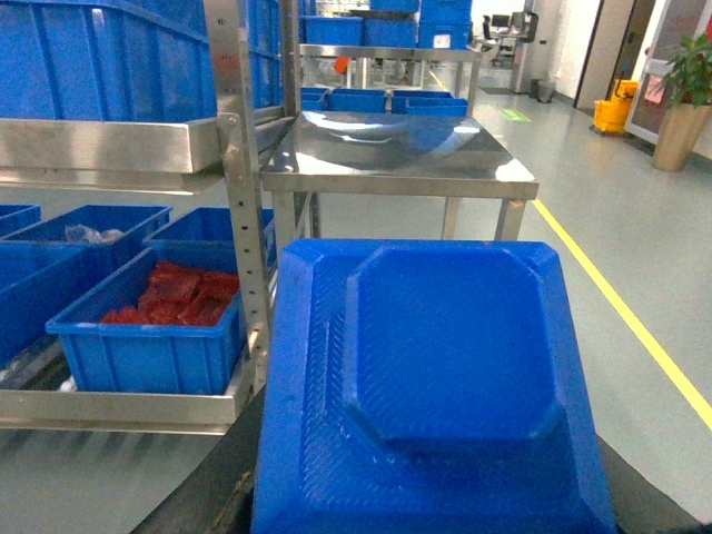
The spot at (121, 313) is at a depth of 106.8 centimeters.
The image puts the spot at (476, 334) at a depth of 6.4 centimeters.
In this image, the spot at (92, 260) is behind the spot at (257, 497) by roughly 124.1 centimeters.
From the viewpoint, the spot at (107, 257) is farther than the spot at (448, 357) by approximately 128.0 centimeters.
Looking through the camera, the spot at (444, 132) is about 123.0 centimeters away.
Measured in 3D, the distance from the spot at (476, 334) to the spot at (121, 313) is 117.2 centimeters.
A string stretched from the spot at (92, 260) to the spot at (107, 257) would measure 4.6 centimeters.
